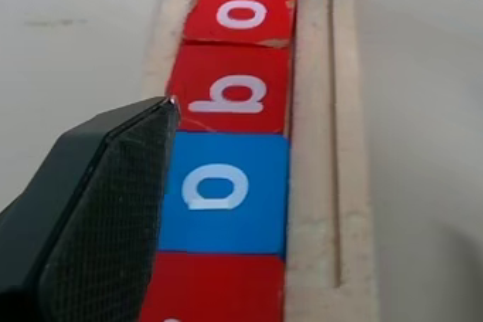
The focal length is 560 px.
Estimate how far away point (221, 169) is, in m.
0.127
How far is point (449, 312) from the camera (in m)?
0.115
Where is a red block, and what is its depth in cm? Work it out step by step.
Pixel: (235, 10)
Edges: (193, 8), (294, 15)
Apparent size = √((294 − 193)² + (15 − 8)²) = 101 px
Physical size ≈ 3.0 cm
Distance = focal length × physical size / apparent size = 560 × 3.0 / 101 = 16.6 cm
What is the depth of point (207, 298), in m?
0.105
